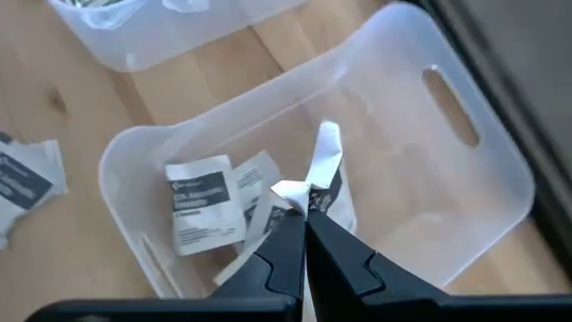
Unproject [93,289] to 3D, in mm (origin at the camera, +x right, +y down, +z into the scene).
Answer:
(-114, 76, 199)

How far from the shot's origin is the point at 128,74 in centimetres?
23.2

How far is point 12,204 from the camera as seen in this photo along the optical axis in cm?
19.4

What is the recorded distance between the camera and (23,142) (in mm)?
207

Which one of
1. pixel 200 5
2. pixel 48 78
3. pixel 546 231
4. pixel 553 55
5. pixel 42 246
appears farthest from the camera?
pixel 553 55

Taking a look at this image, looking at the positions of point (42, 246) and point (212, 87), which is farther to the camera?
point (212, 87)

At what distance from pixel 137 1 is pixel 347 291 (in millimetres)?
242

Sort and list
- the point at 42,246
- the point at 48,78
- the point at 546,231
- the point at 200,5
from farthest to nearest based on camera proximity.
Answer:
the point at 546,231, the point at 200,5, the point at 48,78, the point at 42,246

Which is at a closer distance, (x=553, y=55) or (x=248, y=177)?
(x=248, y=177)

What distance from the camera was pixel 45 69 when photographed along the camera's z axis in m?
0.219

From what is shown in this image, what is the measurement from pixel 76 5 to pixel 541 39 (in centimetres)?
38.5

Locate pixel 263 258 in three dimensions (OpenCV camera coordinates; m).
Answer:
(-0.005, 0.020, 0.072)

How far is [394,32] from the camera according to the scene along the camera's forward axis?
20.9 cm

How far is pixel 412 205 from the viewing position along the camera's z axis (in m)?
0.263

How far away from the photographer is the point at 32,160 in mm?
204

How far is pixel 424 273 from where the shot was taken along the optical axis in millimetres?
253

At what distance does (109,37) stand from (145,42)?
22mm

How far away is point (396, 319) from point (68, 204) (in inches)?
8.49

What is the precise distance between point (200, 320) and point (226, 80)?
0.757 ft

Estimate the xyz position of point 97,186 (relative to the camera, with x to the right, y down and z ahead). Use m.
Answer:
(-0.117, 0.016, 0.212)

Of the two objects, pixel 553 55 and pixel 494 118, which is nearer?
pixel 494 118

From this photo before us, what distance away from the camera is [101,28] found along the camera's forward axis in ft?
0.732

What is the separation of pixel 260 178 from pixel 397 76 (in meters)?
0.146
